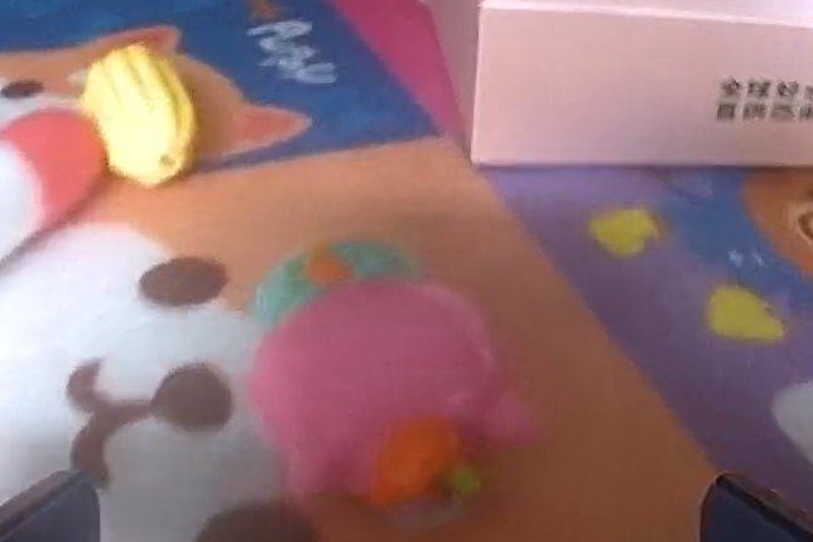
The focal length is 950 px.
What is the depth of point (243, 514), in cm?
17.0
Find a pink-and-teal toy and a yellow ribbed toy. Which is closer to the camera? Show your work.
Pink-and-teal toy: pixel (381, 354), depth ≈ 16.1 cm
Yellow ribbed toy: pixel (142, 114), depth ≈ 25.2 cm
Comparison: 16.1 < 25.2
Answer: pink-and-teal toy
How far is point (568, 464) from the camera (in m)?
0.181
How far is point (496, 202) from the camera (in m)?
0.262
